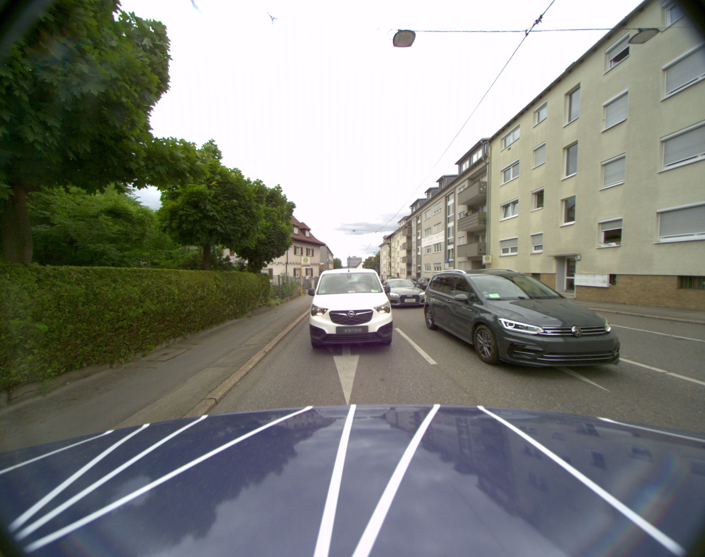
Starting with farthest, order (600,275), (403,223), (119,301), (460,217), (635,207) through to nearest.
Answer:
(403,223) → (460,217) → (600,275) → (635,207) → (119,301)

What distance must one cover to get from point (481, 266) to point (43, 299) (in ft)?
92.2

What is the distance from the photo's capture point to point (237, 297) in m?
8.22

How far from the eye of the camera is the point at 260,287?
10.6 meters

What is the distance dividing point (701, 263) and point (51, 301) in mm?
17539

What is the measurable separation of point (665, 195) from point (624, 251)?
8.42 feet

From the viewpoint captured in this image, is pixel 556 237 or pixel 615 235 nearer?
pixel 615 235

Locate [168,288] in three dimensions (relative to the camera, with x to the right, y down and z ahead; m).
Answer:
(-3.86, 0.15, 5.15)

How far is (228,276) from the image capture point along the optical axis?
929cm

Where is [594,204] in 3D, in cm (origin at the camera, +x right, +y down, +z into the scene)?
(1250, -399, 1288)

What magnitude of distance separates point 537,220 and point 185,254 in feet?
71.1

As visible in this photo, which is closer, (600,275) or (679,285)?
(679,285)

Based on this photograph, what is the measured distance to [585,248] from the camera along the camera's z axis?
44.0 feet

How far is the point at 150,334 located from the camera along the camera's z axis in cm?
465

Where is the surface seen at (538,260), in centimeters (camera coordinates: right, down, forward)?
(1244, -143, 1667)

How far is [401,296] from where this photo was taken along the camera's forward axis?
11.5 meters

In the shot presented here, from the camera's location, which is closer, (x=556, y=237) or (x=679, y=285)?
(x=679, y=285)

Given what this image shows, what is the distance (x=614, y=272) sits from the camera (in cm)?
1199

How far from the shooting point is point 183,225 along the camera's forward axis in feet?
20.3

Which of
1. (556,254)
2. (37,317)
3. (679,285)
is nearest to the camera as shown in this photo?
(37,317)

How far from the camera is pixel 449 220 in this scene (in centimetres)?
3153

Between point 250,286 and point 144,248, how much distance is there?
4.87m

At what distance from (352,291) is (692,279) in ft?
42.2
